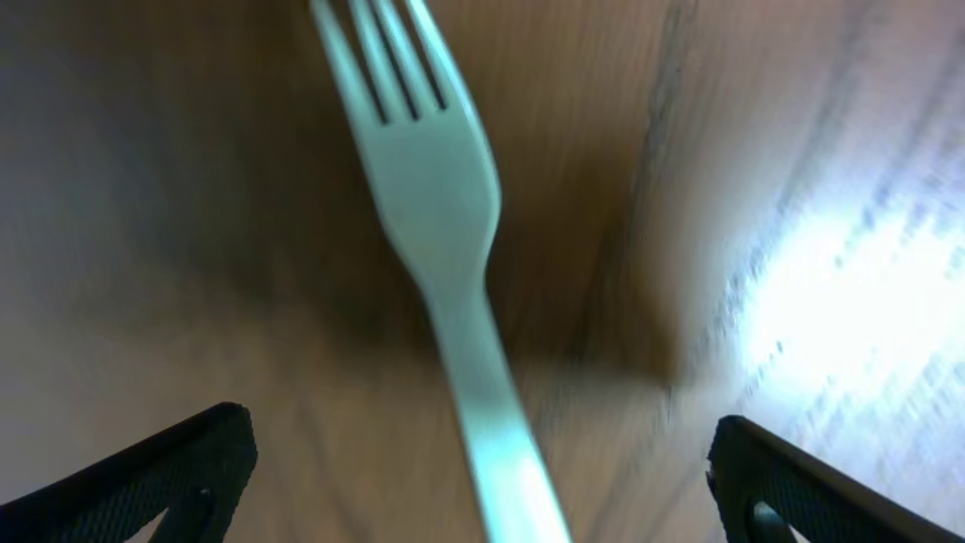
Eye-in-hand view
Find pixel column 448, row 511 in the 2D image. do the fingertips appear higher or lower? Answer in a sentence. In the 2D image, the fingertips appear higher than pixel column 448, row 511.
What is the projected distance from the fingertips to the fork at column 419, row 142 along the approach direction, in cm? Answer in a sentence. Ignoring sideways offset, the fork at column 419, row 142 is ahead of the fingertips along the gripper's pointing direction by 2.5cm.
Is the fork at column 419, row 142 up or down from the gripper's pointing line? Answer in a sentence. To aim directly at the fork at column 419, row 142, the end effector must shift, in its own frame, up.
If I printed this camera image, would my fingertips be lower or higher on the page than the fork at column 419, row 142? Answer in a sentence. In the camera image, the fingertips appear lower than the fork at column 419, row 142.
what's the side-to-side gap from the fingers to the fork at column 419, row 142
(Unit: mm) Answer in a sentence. The sideways correction needed to align the end effector with the fork at column 419, row 142 is 11mm left.
